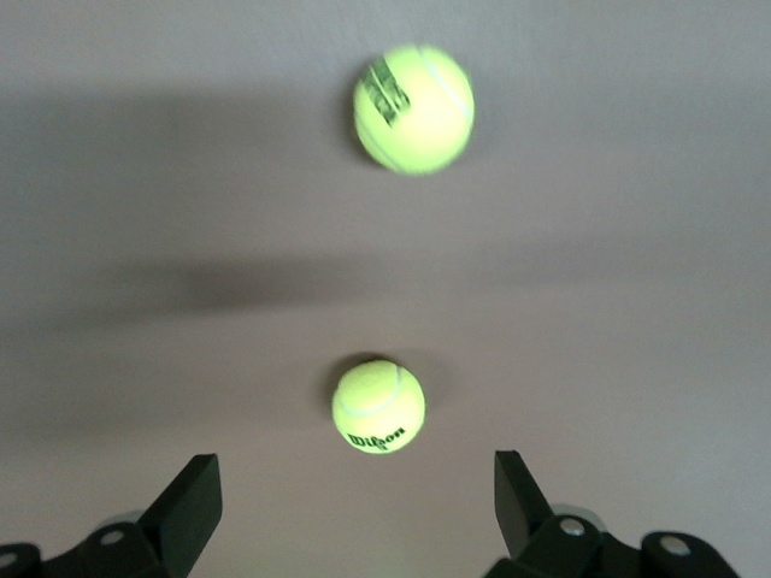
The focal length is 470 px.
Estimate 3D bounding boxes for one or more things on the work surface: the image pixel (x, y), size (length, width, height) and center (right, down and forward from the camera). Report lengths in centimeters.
1. yellow tennis ball: [415, 106]; [6.5, 6.2, 5.4]; [1.4, -10.3, 26.8] cm
2. yellow tennis ball: [378, 406]; [6.5, 5.1, 5.9]; [-0.7, 8.1, 34.9] cm

